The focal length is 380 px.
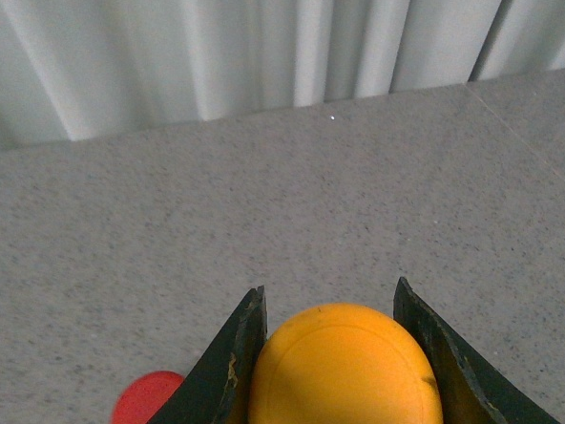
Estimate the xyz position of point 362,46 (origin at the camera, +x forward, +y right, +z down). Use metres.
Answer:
(0.440, 0.093, -0.192)

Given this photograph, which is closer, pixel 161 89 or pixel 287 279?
pixel 287 279

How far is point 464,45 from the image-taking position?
1.538 ft

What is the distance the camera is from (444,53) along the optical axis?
47.0cm

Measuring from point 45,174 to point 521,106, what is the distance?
561 millimetres

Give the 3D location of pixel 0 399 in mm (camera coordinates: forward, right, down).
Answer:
(237, -175, 117)

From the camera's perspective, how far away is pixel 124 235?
0.33 meters

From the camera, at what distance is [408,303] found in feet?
0.29

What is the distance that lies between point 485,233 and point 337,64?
0.841ft

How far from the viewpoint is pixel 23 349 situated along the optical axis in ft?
0.85

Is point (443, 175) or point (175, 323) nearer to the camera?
point (175, 323)

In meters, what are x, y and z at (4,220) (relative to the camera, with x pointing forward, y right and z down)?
(0.333, -0.242, 0.007)

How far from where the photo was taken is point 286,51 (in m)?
0.42

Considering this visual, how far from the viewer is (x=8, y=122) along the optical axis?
40.1 centimetres

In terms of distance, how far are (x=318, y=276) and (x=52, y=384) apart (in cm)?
19.6

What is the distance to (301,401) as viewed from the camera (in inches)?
2.77

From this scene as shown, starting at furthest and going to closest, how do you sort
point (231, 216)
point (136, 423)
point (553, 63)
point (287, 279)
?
point (553, 63) → point (231, 216) → point (287, 279) → point (136, 423)

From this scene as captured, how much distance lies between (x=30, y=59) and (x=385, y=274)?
366 mm

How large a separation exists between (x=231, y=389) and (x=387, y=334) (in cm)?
3.2

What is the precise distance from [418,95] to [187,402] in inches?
20.06

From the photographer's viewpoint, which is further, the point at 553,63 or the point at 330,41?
the point at 553,63

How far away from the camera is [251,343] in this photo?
76 mm

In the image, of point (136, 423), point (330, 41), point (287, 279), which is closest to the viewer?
point (136, 423)
